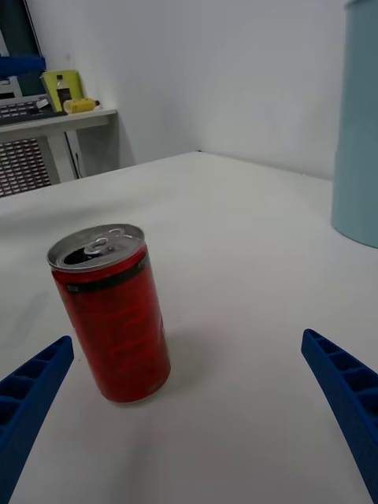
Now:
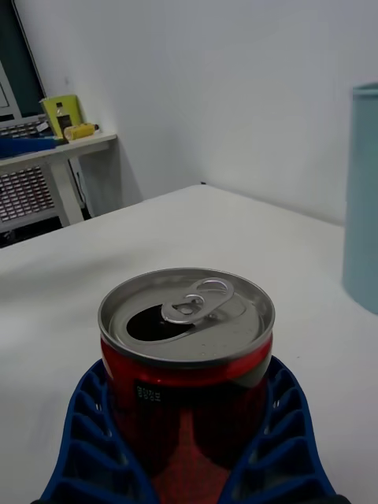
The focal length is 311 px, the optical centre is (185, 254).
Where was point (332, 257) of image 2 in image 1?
[322, 205]
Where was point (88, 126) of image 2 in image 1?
[89, 101]
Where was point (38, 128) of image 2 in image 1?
[38, 104]
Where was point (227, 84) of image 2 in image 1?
[227, 43]
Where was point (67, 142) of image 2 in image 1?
[65, 114]
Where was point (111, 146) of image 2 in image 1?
[110, 122]
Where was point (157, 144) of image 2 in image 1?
[155, 115]
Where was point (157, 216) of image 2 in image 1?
[150, 175]
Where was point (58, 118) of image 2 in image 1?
[58, 91]
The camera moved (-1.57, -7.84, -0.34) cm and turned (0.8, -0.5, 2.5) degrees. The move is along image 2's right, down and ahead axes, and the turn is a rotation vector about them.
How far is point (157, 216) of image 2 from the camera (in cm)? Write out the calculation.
Match in image 1: (150, 175)
Lens distortion: small
Without the rotation = (150, 175) rotated by (-0.8, 0.5, -2.5) degrees = (150, 181)
Shift in y = 181 - 216 = -35 px
Pixels from centre = 181 - 254 = -73 px
Depth = (focal length * move down - pixels from centre * move ahead) / shift = (311 * (-7.84) - (-73) * (-0.34)) / (-35) = (-2438.24 - 24.82) / (-35) = -2463.06 / (-35) = 70.4 cm
